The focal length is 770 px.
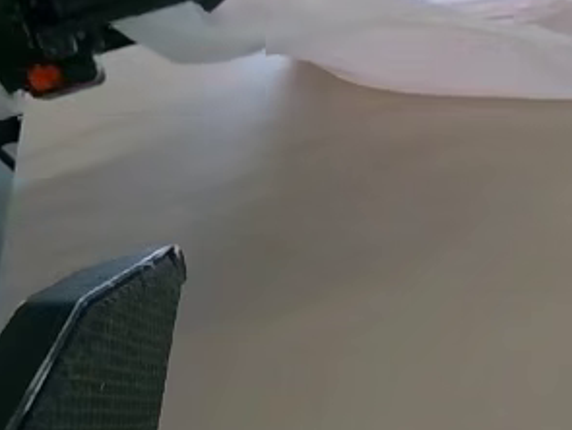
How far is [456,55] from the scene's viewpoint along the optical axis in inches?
13.92

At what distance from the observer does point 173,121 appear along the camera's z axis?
18.64 inches

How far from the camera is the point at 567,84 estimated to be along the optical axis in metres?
0.332

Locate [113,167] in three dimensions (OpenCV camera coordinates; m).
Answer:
(-0.093, -0.026, 0.434)

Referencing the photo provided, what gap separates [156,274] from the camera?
0.096 metres

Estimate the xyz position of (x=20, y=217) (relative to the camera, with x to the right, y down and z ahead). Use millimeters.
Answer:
(-133, 1, 408)

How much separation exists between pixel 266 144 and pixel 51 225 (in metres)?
0.113

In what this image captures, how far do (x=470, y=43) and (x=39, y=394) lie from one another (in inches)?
12.27

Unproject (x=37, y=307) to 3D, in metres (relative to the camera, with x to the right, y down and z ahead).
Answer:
(-0.024, 0.009, 0.078)

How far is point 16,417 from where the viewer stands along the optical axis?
6.4 cm

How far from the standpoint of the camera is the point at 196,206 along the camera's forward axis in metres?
0.362

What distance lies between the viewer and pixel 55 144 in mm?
493

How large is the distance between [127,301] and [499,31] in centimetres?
28.6

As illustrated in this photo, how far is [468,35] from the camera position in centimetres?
34.2

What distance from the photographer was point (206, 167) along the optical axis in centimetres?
40.1
